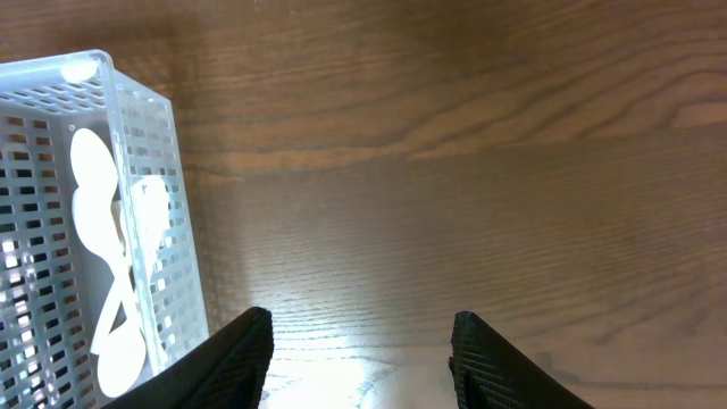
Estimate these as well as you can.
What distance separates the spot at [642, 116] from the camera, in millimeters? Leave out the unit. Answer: 306
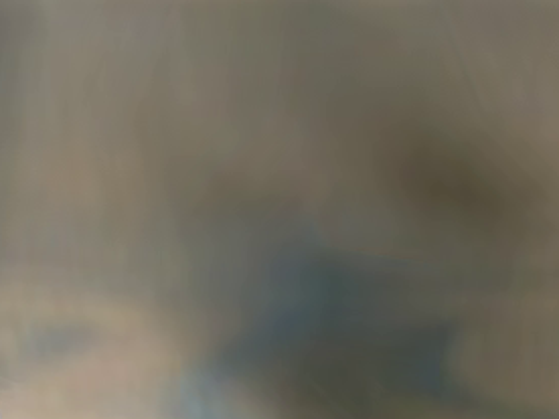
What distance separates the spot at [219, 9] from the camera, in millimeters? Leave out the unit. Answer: 348
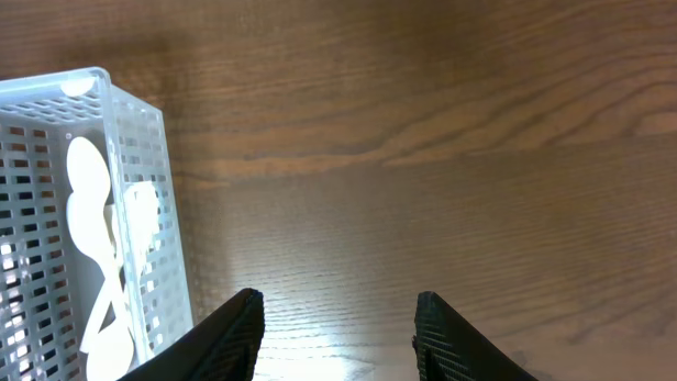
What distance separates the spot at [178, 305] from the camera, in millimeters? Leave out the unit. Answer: 307
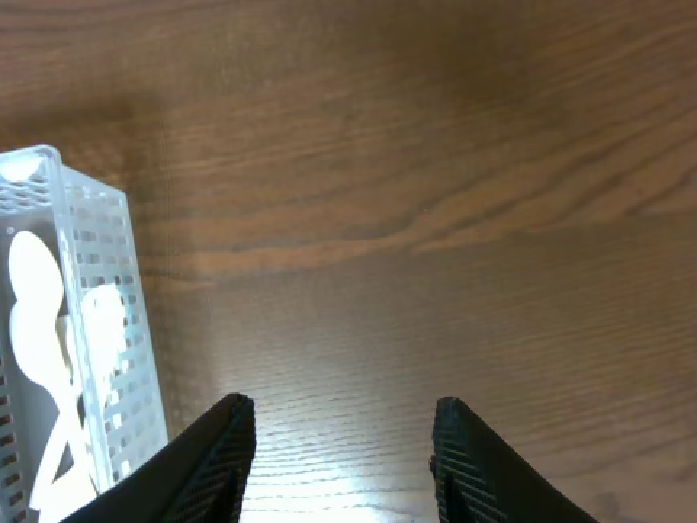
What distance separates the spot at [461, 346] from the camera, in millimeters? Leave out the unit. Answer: 323
